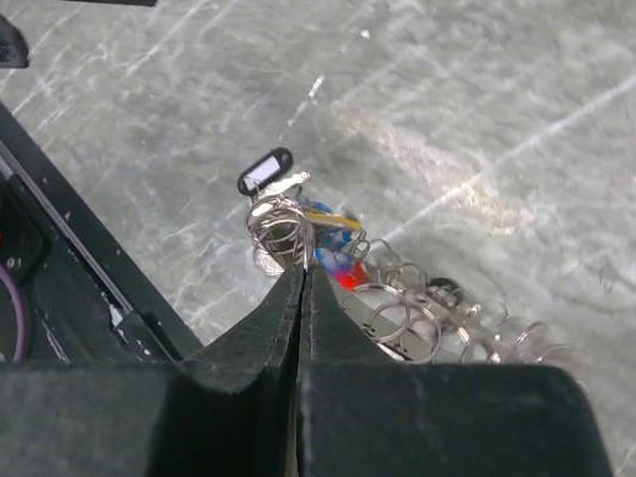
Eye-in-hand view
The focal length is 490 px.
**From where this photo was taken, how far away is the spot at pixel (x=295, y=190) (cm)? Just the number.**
35.1

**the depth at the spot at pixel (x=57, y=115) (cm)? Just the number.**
50.0

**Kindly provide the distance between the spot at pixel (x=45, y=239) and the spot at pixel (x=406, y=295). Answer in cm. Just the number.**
35.8

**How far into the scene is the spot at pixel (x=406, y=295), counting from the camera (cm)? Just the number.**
28.5

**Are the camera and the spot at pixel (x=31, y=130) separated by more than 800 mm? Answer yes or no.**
no

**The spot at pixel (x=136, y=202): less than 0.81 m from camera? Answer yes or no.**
yes

